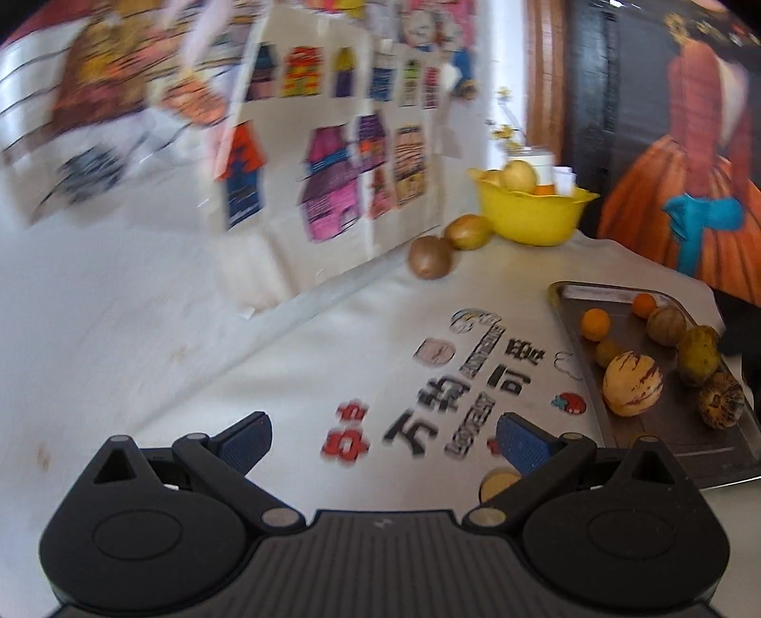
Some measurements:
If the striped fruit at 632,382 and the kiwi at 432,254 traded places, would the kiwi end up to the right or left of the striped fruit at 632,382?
Right
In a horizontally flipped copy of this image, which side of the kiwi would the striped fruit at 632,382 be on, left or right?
Left
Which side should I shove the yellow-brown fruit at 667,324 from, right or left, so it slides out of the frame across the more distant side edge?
Right
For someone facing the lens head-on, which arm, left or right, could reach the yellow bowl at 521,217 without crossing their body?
Left
